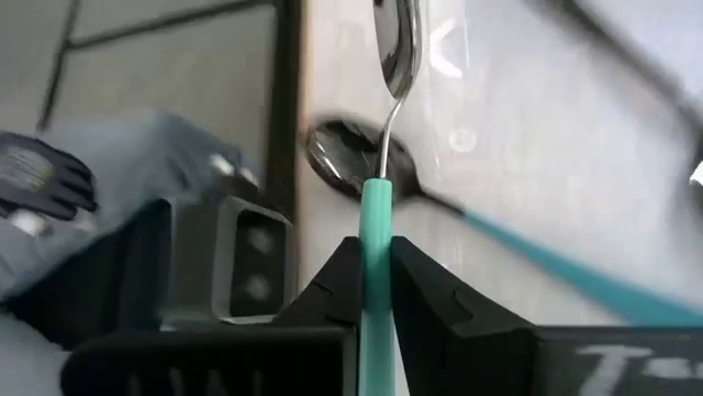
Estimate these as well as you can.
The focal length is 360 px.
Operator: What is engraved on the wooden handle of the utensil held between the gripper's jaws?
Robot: The handle held between the jaws is not wooden in appearance but a smooth teal green, and no engraving is visible on it.
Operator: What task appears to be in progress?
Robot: The gripper appears to be picking up or moving a piece of cutlery over a light-coloured surface.
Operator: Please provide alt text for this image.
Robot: A black gripper holds a metal spoon by its teal handle above a pale surface, with a similar spoon lying behind it and a gloved person at the left.
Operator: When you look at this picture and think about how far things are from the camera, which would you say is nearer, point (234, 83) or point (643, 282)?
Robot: point (643, 282)
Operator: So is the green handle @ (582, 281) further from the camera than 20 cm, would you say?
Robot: no
